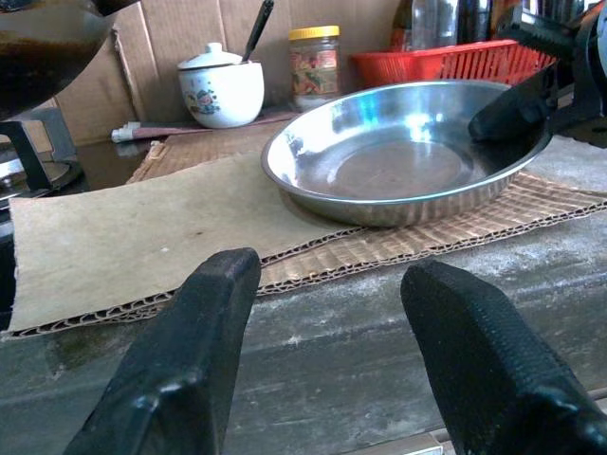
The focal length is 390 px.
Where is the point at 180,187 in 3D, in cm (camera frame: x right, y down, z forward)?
(-8.8, -2.8, 27.0)

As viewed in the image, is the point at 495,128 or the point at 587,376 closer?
the point at 587,376

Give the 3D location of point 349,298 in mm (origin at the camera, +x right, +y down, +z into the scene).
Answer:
(19, 30, 166)

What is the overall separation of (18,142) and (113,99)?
32.9 cm

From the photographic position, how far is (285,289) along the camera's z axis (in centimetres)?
17.2

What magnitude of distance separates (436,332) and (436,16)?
1.626ft

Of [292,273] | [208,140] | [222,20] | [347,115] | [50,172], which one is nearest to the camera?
[292,273]

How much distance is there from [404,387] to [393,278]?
0.05 meters

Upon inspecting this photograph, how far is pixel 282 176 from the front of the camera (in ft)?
0.80

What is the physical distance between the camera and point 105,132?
0.62 metres

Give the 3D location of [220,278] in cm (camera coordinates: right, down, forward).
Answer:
(-1.8, 1.1, 8.1)

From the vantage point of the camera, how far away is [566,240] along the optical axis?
0.615ft

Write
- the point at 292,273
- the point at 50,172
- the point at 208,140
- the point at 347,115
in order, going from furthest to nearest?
the point at 208,140
the point at 50,172
the point at 347,115
the point at 292,273

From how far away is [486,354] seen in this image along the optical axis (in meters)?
0.07

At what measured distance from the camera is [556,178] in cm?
26.2

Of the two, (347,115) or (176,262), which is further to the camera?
(347,115)

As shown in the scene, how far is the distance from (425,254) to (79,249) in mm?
177

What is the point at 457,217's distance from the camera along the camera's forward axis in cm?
20.4

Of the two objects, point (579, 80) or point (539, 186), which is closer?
point (579, 80)

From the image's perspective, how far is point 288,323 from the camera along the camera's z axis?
158mm

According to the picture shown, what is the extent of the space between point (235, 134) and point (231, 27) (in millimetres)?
208

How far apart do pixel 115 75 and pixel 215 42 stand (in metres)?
0.16

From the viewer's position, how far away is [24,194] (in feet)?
1.11
